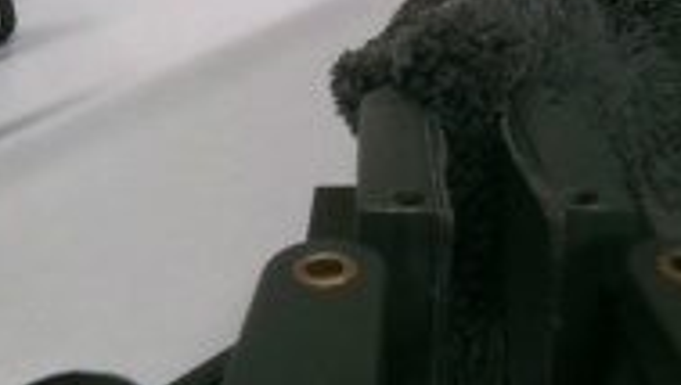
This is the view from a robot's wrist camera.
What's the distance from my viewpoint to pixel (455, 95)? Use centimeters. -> 10.0
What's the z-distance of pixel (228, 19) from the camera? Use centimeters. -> 22.8
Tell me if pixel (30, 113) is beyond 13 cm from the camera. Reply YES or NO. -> YES.
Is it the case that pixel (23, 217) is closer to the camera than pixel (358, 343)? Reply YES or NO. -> NO.
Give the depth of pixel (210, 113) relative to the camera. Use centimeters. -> 21.1
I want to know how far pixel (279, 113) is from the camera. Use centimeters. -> 21.5
